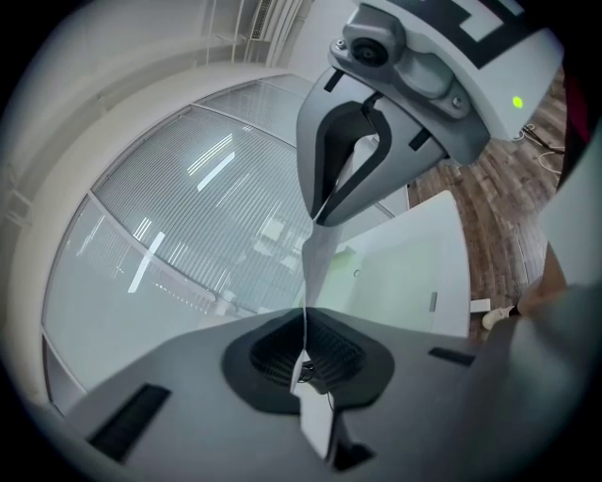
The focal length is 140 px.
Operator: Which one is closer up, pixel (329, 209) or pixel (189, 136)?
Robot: Pixel (329, 209)
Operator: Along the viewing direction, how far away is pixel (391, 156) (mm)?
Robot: 70mm
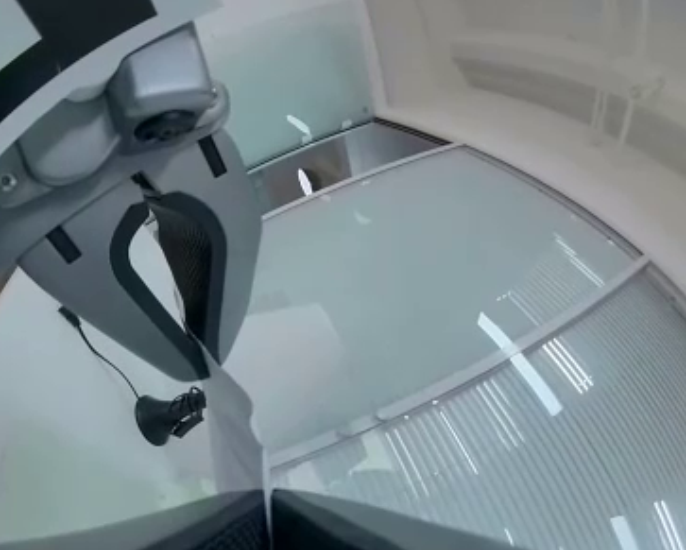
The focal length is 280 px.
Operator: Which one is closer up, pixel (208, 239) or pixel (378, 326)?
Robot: Pixel (208, 239)
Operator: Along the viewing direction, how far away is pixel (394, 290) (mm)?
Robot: 767mm
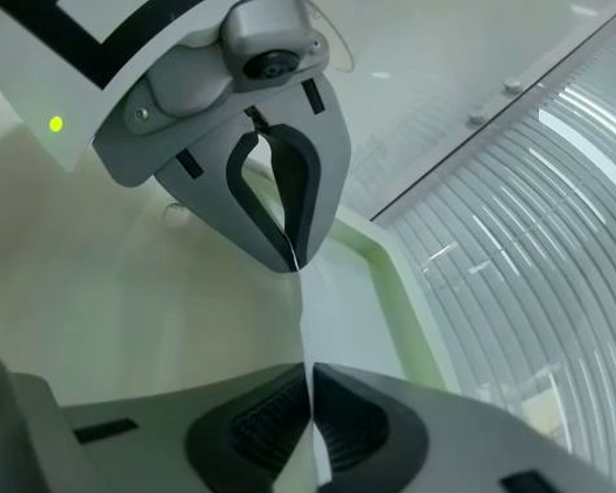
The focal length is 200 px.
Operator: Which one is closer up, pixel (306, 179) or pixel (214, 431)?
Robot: Pixel (214, 431)
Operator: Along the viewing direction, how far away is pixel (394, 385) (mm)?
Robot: 67mm
